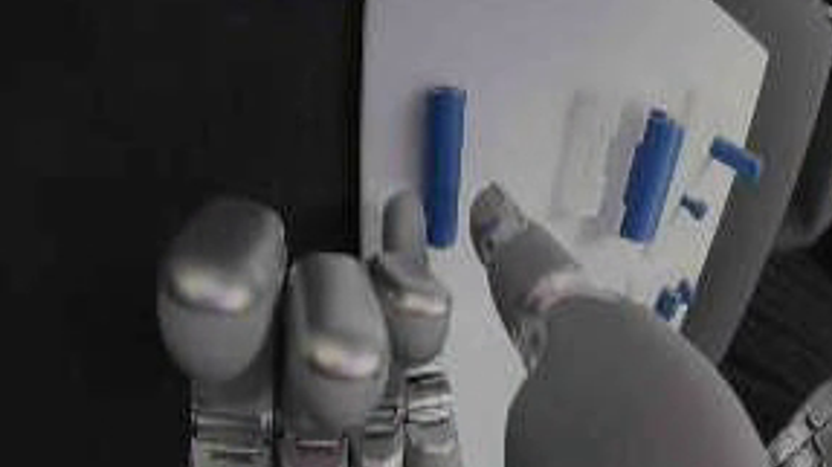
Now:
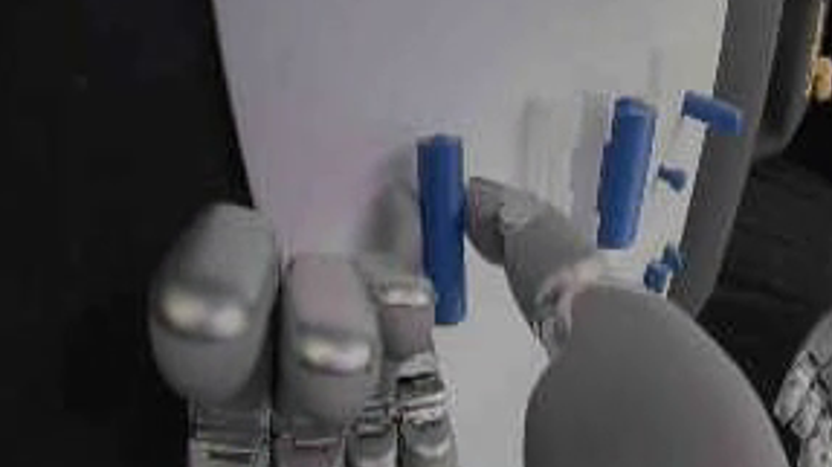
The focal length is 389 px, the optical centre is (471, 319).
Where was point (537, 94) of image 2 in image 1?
[585, 86]
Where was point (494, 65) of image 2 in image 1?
[554, 49]
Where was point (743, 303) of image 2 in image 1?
[759, 390]
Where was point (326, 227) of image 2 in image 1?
[406, 126]
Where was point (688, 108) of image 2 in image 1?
[717, 151]
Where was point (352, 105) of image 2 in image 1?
[444, 38]
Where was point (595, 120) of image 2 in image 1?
[631, 124]
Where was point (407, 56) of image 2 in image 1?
[491, 17]
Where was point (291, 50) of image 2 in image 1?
out of view
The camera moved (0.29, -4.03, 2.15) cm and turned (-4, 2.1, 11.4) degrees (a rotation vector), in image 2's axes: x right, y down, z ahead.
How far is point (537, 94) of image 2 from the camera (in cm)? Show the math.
In image 1: (585, 86)
Lens distortion: too large to triangulate
Depth ≈ 15.3 cm
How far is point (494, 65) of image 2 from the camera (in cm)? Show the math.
In image 1: (554, 49)
Lens distortion: too large to triangulate
Depth ≈ 13.3 cm
